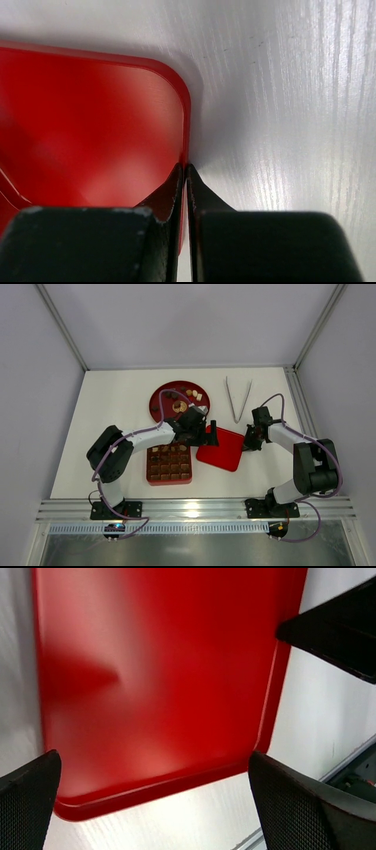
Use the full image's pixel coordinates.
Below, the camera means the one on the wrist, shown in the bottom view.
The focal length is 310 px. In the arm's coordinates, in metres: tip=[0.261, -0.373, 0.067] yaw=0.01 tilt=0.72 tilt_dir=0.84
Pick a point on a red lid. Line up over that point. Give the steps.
Red lid: at (160, 648)
Going straight down, the gripper lands at: (111, 724)
Gap right in the picture: about 0.034 m
Gap up in the picture: about 0.044 m
Picture right, in the arm's axes = (cos(yaw), sin(yaw)) = (cos(0.01), sin(0.01)) = (1.000, 0.010)
Picture up, in the arm's axes = (-sin(yaw), cos(yaw)) = (-0.010, 1.000)
Move = gap right * picture right + gap up * picture up = 0.034 * (1.000, 0.010) + 0.044 * (-0.010, 1.000) = (0.034, 0.044) m
Target = tip + move = (0.261, -0.373) + (0.034, 0.044) = (0.295, -0.329) m
Distance to move = sqrt(0.034^2 + 0.044^2) = 0.056 m
Lined up already (within 0.02 m)? 0.056 >= 0.02, so no
